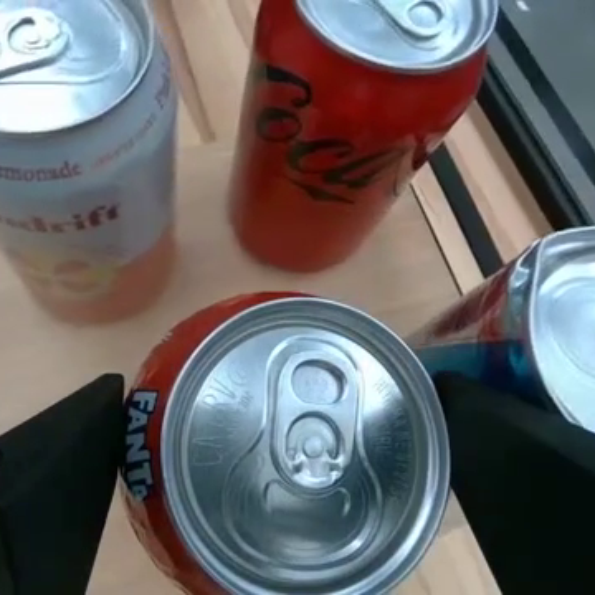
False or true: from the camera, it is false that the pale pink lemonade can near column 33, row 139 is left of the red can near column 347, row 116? false
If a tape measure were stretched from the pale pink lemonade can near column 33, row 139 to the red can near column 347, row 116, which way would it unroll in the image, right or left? right
